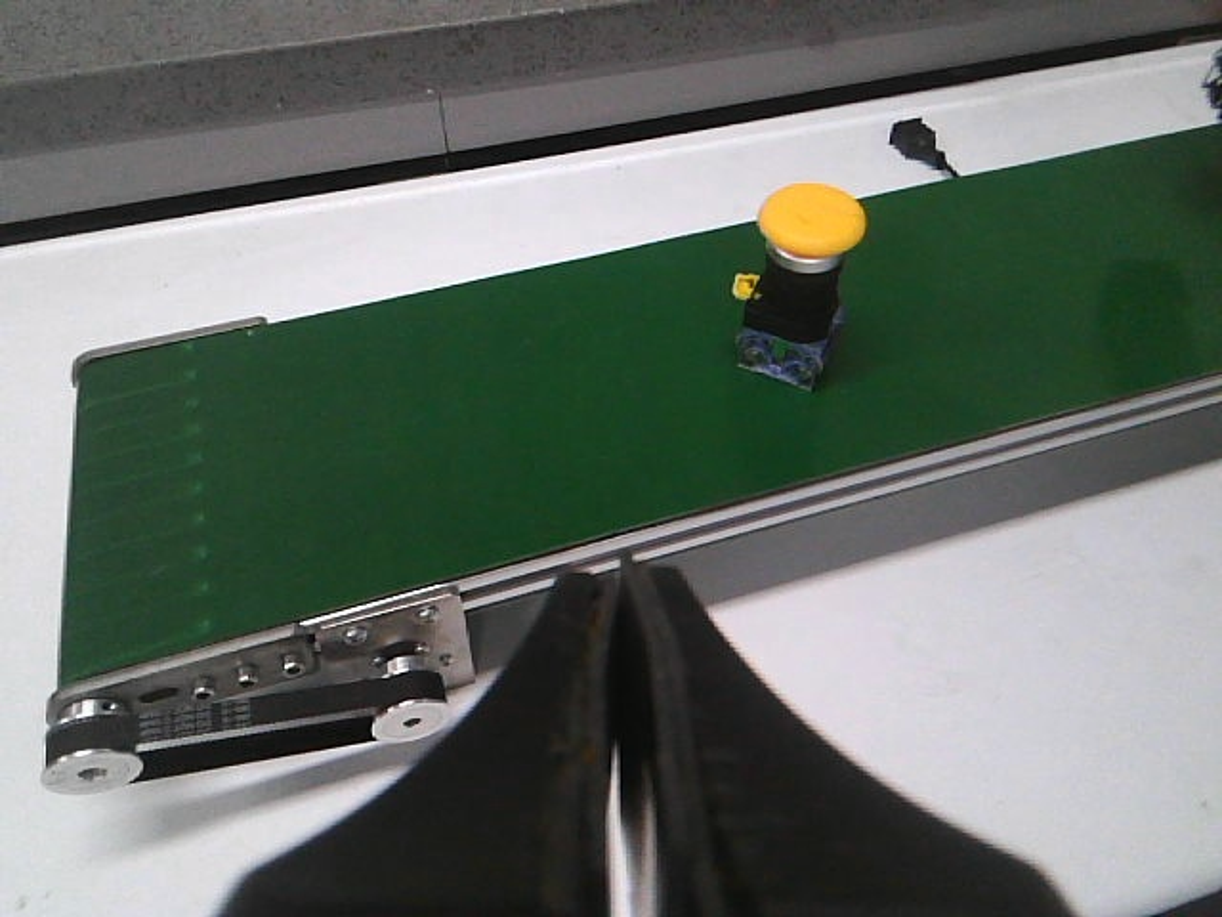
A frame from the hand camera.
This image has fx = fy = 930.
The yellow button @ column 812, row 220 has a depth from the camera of 325 mm.
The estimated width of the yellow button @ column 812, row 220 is 37 mm.
